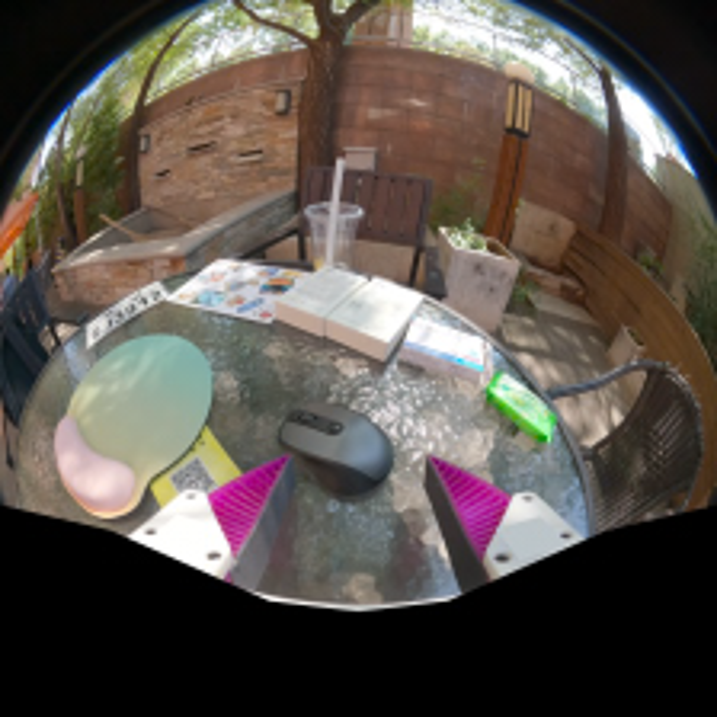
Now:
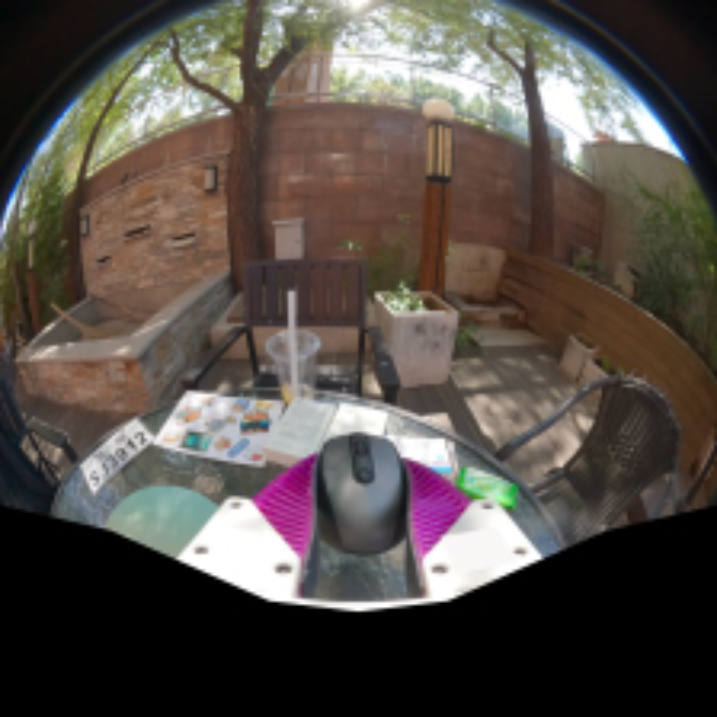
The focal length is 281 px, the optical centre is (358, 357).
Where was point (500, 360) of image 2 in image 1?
[552, 327]
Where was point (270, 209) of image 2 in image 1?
[343, 136]
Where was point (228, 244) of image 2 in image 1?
[296, 163]
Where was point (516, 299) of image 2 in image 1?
[579, 274]
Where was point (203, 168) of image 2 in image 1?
[275, 91]
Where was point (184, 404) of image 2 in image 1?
[210, 270]
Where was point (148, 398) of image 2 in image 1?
hidden
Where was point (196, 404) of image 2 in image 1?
[223, 269]
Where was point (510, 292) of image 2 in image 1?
[574, 266]
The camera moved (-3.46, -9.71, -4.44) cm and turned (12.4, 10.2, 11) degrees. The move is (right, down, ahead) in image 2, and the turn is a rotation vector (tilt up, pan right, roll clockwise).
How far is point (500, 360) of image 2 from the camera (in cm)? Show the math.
Same point in image 1: (552, 327)
Lens distortion: too large to triangulate
Depth by eye ≈ 220.1 cm
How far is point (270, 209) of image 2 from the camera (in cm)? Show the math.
Same point in image 1: (343, 136)
Lens distortion: too large to triangulate
Depth by eye ≈ 271.9 cm
